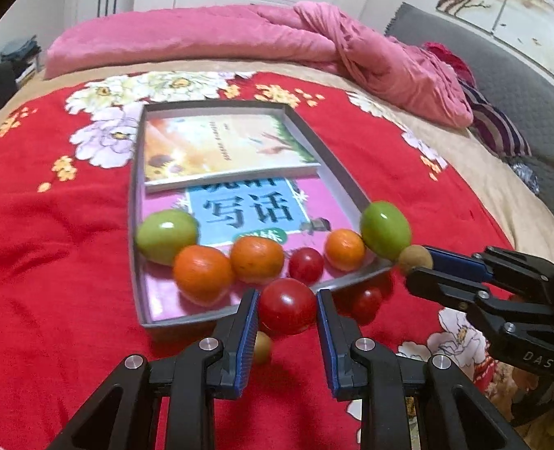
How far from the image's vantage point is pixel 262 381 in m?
0.15

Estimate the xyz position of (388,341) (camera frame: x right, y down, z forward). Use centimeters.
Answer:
(9.9, 10.3, 19.1)

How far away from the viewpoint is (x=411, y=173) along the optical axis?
0.36 m

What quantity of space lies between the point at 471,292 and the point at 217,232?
0.660ft

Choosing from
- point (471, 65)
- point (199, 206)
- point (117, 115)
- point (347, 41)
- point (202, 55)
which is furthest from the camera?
point (471, 65)

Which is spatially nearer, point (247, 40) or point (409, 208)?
point (409, 208)

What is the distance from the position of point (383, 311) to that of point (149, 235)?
0.21 meters

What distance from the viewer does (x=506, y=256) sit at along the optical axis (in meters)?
0.14

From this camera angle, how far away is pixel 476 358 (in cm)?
18.6

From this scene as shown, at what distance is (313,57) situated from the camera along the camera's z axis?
68.0 cm

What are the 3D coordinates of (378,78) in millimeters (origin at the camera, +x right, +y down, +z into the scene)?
(287, -426, 597)

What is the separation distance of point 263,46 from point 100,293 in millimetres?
719

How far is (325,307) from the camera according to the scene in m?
0.10

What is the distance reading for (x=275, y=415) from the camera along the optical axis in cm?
13.8

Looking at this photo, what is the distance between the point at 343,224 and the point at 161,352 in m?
0.21

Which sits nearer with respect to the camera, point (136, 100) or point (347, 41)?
point (136, 100)

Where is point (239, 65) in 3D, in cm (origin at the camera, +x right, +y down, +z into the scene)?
(-10.4, -41.8, 56.3)

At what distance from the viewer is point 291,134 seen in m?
0.35

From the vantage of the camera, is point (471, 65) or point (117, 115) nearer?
point (117, 115)

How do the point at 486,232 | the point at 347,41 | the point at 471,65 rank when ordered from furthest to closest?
the point at 471,65 → the point at 347,41 → the point at 486,232

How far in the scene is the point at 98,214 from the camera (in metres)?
0.20

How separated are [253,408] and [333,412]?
0.06 meters

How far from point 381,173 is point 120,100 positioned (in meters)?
0.43
